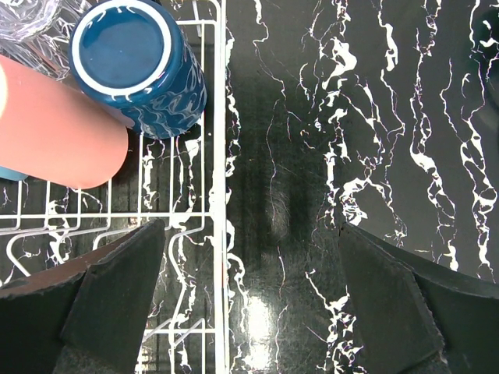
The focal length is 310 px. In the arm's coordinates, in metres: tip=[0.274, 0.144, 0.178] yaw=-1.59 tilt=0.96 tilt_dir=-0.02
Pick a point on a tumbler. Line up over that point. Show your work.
Tumbler: pixel (54, 132)
Where the gripper would land: (252, 223)
Gap right in the image ≈ -0.130 m
Gap up in the image ≈ 0.065 m
Image right, in the arm's axes = (cos(yaw), sin(yaw)) = (cos(-1.59), sin(-1.59)) = (-0.019, -1.000)
Image up, in the arm's axes = (-sin(yaw), cos(yaw)) = (1.000, -0.019)
Move = gap right × image right + gap up × image up = -0.130 × (-0.019, -1.000) + 0.065 × (1.000, -0.019) = (0.067, 0.129) m
Target = tip + move = (0.274, 0.144) + (0.067, 0.129) = (0.341, 0.273) m
Distance to move = √(0.067² + 0.129²) = 0.145 m
Lined up before moving (within 0.02 m)? 0.145 ≥ 0.02, so no
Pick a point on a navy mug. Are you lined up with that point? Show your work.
Navy mug: pixel (136, 66)
Where the gripper would land: (252, 223)
Gap right in the image ≈ -0.078 m
Gap up in the image ≈ 0.111 m
Image right, in the arm's axes = (cos(yaw), sin(yaw)) = (cos(-1.59), sin(-1.59)) = (-0.019, -1.000)
Image up, in the arm's axes = (-sin(yaw), cos(yaw)) = (1.000, -0.019)
Move = gap right × image right + gap up × image up = -0.078 × (-0.019, -1.000) + 0.111 × (1.000, -0.019) = (0.112, 0.076) m
Target = tip + move = (0.274, 0.144) + (0.112, 0.076) = (0.386, 0.220) m
Distance to move = √(0.112² + 0.076²) = 0.135 m
Lined up (within 0.02 m)? 0.135 ≥ 0.02, so no
